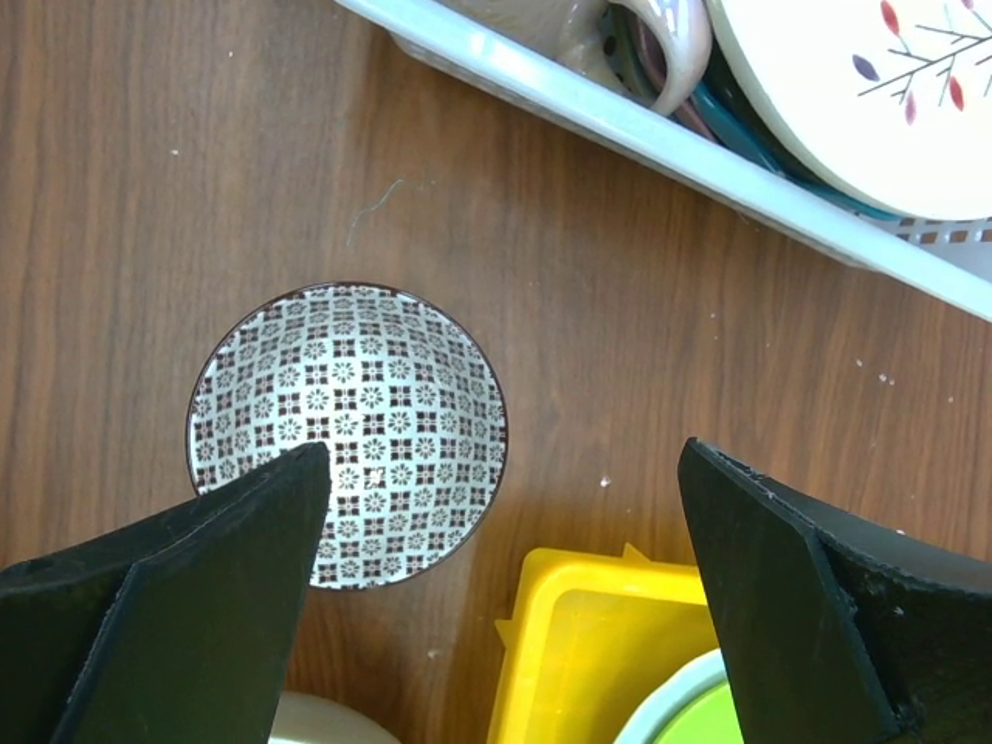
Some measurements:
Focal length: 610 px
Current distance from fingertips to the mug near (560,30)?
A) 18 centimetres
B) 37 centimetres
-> A
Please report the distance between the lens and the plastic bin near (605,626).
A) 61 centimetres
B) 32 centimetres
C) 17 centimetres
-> B
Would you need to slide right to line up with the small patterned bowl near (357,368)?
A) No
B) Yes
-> A
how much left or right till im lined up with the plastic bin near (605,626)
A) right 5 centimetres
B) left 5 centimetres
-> A
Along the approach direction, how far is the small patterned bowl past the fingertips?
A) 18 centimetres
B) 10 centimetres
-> B
